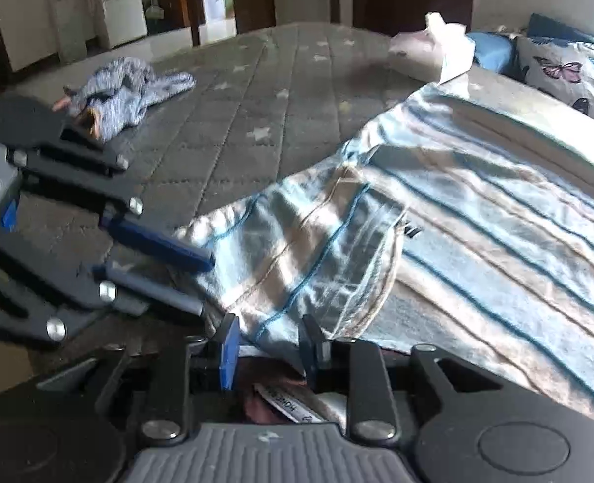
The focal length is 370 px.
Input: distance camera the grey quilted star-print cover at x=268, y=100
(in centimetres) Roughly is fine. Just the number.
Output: 40
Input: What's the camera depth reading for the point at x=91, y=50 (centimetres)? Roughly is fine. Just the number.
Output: 329
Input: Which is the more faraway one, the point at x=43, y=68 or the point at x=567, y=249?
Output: point at x=43, y=68
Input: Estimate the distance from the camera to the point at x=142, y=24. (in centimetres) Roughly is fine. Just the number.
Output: 334
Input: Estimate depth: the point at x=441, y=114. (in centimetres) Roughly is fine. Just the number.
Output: 37
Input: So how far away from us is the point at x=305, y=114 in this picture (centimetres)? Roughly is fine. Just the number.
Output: 37
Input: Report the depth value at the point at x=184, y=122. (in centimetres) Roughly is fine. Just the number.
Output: 37
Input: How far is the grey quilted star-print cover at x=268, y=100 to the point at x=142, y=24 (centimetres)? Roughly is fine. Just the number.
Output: 410
